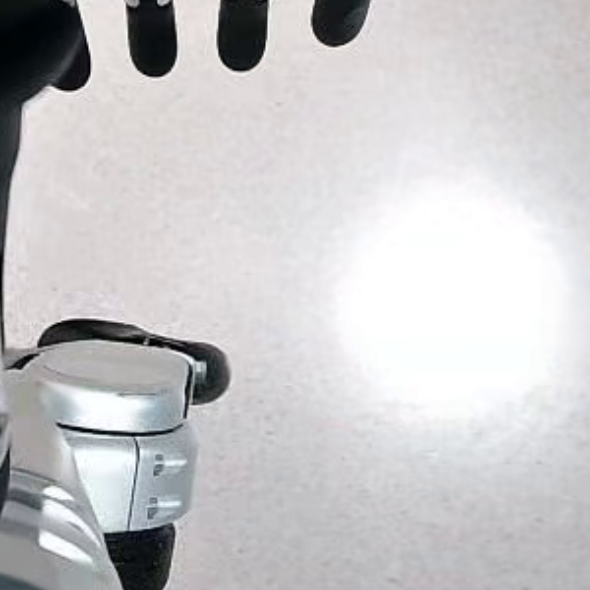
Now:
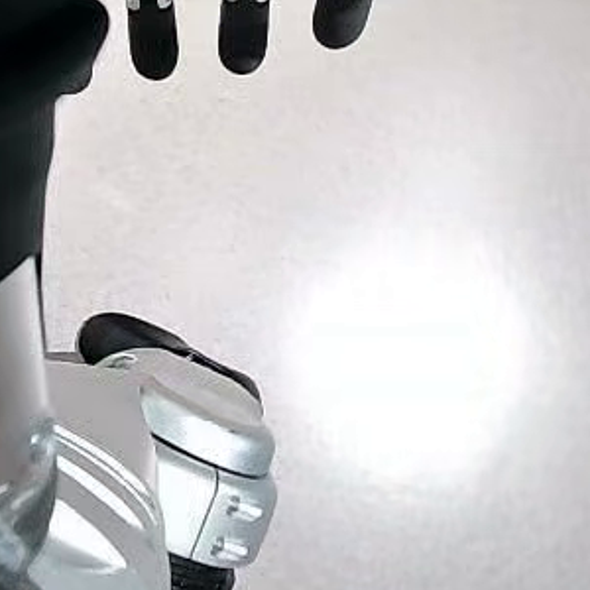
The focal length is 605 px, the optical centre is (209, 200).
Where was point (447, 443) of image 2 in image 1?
[437, 354]
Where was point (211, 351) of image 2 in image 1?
[180, 334]
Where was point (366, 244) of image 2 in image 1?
[305, 184]
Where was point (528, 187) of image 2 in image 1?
[447, 81]
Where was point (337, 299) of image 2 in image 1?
[290, 246]
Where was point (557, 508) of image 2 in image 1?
[567, 386]
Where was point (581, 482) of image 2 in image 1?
[583, 353]
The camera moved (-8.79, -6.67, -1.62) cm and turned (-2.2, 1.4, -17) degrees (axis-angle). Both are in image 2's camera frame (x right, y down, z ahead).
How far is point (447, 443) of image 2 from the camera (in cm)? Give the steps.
Same point in image 1: (437, 354)
Lens distortion: small
Corrected for the turn = (437, 354) rotated by (2.2, -1.4, 17) degrees = (368, 385)
Shift in x = 368 - 447 = -79 px
Pixels from centre = 368 - 209 = 159 px
Depth = (focal length · move right - pixels from centre · move ahead) / shift = (605 · (-8.79) - 159 · (-1.62)) / (-79) = (-5317.95 - (-257.58)) / (-79) = -5060.37 / (-79) = 64.1 cm
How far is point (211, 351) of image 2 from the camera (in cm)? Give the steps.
Same point in image 1: (180, 334)
Lens distortion: small
Corrected for the turn = (180, 334) rotated by (2.2, -1.4, 17) degrees = (131, 294)
Shift in x = 131 - 211 = -80 px
Pixels from centre = 131 - 209 = -78 px
Depth = (focal length · move right - pixels from centre · move ahead) / shift = (605 · (-8.79) - (-78) · (-1.62)) / (-80) = (-5317.95 - 126.36) / (-80) = -5444.31 / (-80) = 68.1 cm
